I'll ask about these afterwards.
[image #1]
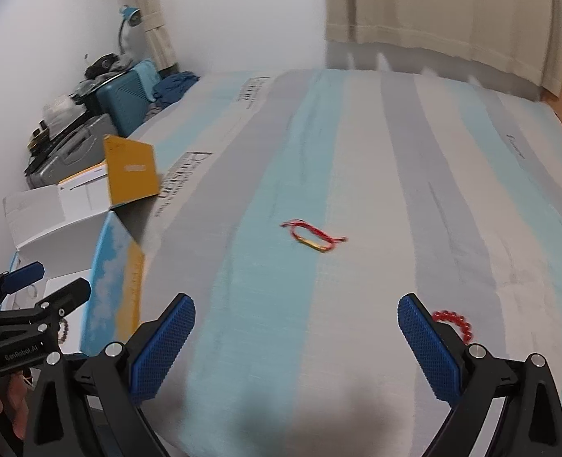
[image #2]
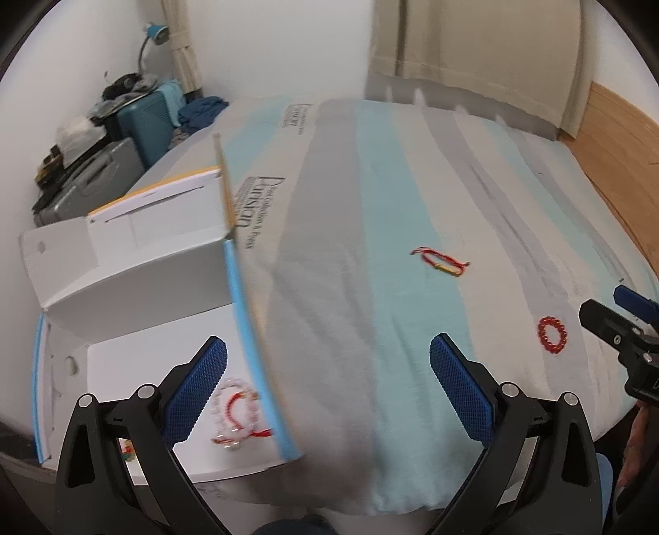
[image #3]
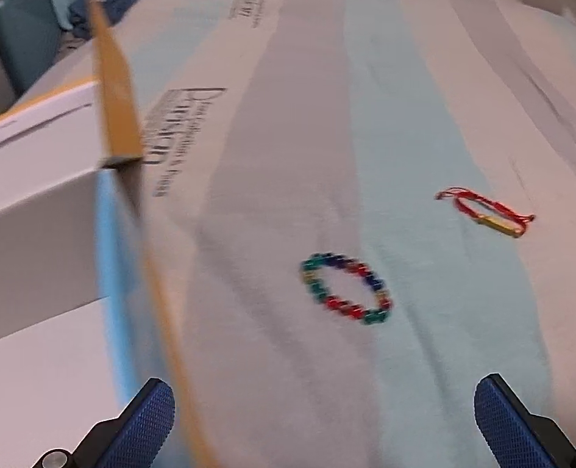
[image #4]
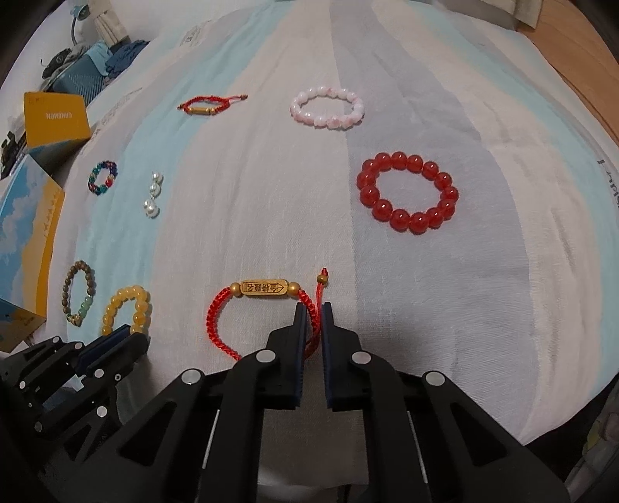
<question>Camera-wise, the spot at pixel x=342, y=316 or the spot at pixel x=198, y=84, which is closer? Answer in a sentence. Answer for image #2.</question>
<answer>When the spot at pixel x=342, y=316 and the spot at pixel x=198, y=84 are compared by distance to the camera, the closer is the spot at pixel x=342, y=316.</answer>
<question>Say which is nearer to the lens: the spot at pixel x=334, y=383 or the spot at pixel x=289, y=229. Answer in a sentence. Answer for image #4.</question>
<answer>Of the spot at pixel x=334, y=383 and the spot at pixel x=289, y=229, the one in front from the camera's view is the spot at pixel x=334, y=383.</answer>
